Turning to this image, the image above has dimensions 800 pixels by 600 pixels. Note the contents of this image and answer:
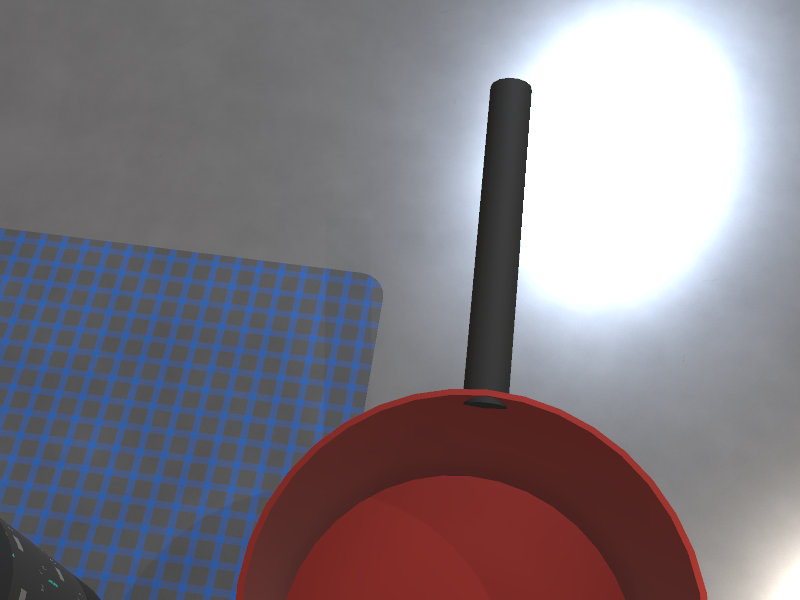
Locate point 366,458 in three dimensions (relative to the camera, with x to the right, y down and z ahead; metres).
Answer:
(-0.017, 0.080, 0.494)

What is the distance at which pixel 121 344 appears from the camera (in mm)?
595

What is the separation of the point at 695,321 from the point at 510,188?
18.6cm

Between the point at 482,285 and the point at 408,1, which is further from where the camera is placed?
the point at 408,1

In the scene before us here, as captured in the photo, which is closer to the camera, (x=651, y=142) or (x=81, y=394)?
(x=81, y=394)

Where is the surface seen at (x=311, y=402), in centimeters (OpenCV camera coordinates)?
(-5.2, 6.1, 57.8)

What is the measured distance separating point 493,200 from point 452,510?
177 mm

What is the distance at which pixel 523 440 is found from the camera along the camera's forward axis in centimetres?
49.1

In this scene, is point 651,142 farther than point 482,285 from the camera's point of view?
Yes

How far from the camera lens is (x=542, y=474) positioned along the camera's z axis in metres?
0.52

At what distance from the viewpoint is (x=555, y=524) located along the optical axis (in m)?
0.54

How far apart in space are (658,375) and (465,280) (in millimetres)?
131

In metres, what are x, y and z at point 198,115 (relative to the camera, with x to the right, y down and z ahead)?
(-0.140, -0.128, 0.680)

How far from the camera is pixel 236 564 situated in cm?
53.3

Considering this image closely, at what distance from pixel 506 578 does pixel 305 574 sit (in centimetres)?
10.8

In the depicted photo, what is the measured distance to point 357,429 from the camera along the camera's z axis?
1.497 ft

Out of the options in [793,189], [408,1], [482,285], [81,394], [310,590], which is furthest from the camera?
[408,1]

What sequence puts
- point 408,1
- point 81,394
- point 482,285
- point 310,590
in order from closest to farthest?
point 482,285, point 310,590, point 81,394, point 408,1

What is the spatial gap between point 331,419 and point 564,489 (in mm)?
142

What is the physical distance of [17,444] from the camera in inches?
22.23

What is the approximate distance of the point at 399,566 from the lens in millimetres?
529

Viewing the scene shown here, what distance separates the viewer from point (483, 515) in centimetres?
54.2

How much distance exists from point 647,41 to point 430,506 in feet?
1.26
